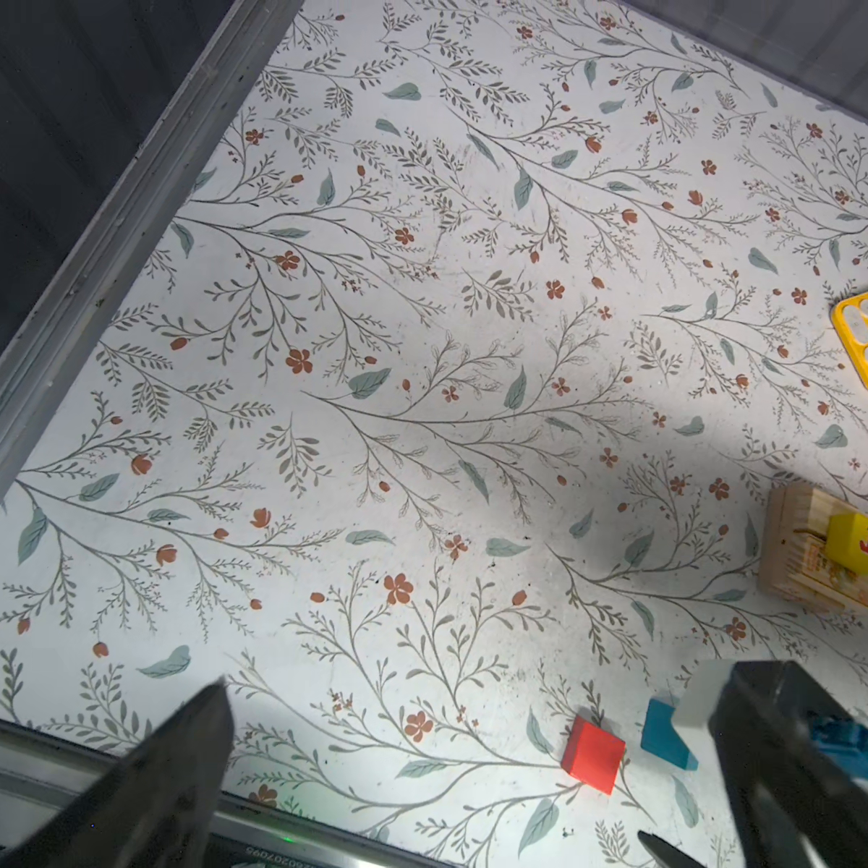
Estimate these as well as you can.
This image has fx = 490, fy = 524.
(1) Suppose the robot spins its wrist half a turn around the camera's viewing axis. Would the yellow lettered cube at [859, 540] then appear left or right of the red cube at [594, 751]?
Solution: left
(2) To carry the yellow lettered cube at [859, 540] over to the red cube at [594, 751], should the arm head toward the left side of the frame?
Solution: yes
